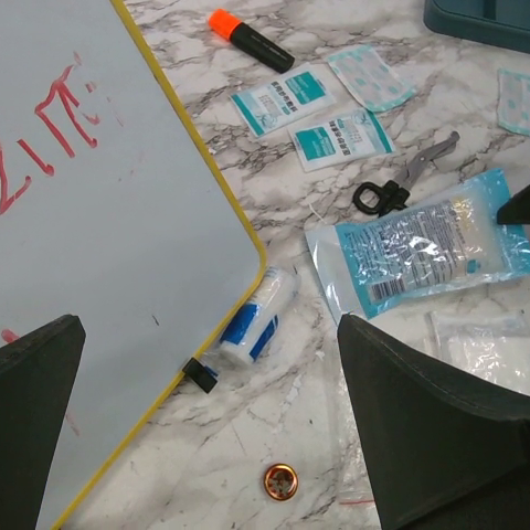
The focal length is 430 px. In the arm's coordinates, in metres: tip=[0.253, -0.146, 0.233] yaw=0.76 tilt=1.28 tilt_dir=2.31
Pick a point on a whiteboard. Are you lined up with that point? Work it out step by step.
Whiteboard: pixel (48, 182)
Spot straight below the gripper: (207, 399)
Gap right in the image ≈ -0.087 m
Gap up in the image ≈ 0.092 m
Image right, in the arm's axes = (cos(yaw), sin(yaw)) = (cos(0.76), sin(0.76)) = (0.725, 0.689)
Image up, in the arm's axes = (-sin(yaw), cos(yaw)) = (-0.689, 0.725)
Move = gap right × image right + gap up × image up = -0.087 × (0.725, 0.689) + 0.092 × (-0.689, 0.725) = (-0.126, 0.007) m
Target = tip + move = (0.253, -0.146) + (-0.126, 0.007) = (0.127, -0.139) m
Distance to move = √((-0.126)² + 0.007²) = 0.126 m
Lined up (within 0.02 m)? 0.126 ≥ 0.02, so no
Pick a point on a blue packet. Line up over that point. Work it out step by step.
Blue packet: pixel (441, 245)
Spot straight below the gripper: (207, 399)
Gap right in the image ≈ 0.203 m
Gap up in the image ≈ 0.126 m
Image right, in the arm's axes = (cos(yaw), sin(yaw)) = (cos(0.76), sin(0.76)) = (0.725, 0.689)
Image up, in the arm's axes = (-sin(yaw), cos(yaw)) = (-0.689, 0.725)
Move = gap right × image right + gap up × image up = 0.203 × (0.725, 0.689) + 0.126 × (-0.689, 0.725) = (0.060, 0.231) m
Target = tip + move = (0.253, -0.146) + (0.060, 0.231) = (0.313, 0.085) m
Distance to move = √(0.060² + 0.231²) = 0.239 m
Already lined up (within 0.02 m)? 0.239 ≥ 0.02, so no
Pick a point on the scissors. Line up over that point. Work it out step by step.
Scissors: pixel (392, 195)
Spot straight below the gripper: (207, 399)
Gap right in the image ≈ 0.177 m
Gap up in the image ≈ 0.191 m
Image right, in the arm's axes = (cos(yaw), sin(yaw)) = (cos(0.76), sin(0.76)) = (0.725, 0.689)
Image up, in the arm's axes = (-sin(yaw), cos(yaw)) = (-0.689, 0.725)
Move = gap right × image right + gap up × image up = 0.177 × (0.725, 0.689) + 0.191 × (-0.689, 0.725) = (-0.003, 0.260) m
Target = tip + move = (0.253, -0.146) + (-0.003, 0.260) = (0.250, 0.114) m
Distance to move = √((-0.003)² + 0.260²) = 0.260 m
Already lined up (within 0.02 m)? 0.260 ≥ 0.02, so no
